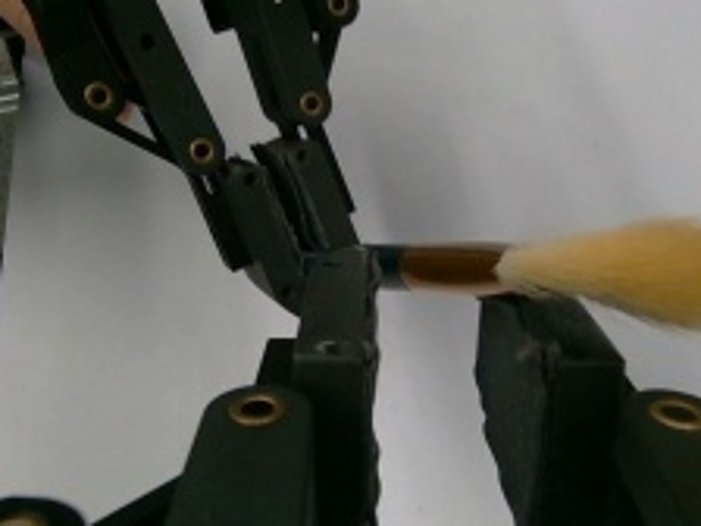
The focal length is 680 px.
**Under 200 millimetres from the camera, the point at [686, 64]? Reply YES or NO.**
NO.

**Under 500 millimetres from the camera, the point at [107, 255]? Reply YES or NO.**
YES.

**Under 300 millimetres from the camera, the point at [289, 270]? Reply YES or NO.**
YES.

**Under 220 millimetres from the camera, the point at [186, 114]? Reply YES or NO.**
YES.

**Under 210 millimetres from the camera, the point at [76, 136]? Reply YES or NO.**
NO.

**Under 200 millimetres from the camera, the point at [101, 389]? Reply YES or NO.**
NO.

